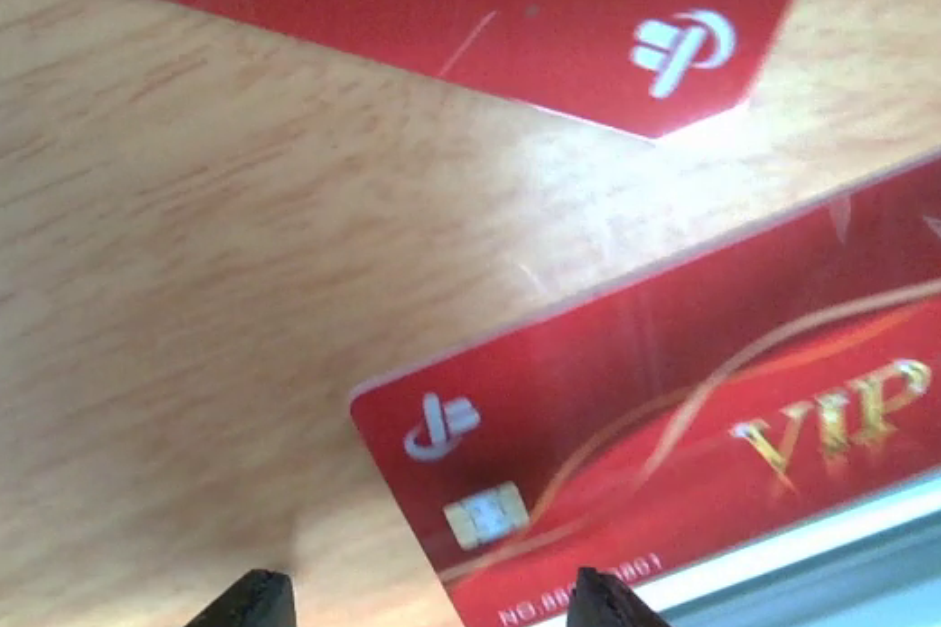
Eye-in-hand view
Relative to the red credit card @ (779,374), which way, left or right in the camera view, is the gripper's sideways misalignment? Left.
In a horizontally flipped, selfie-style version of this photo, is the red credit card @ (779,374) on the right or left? Left.
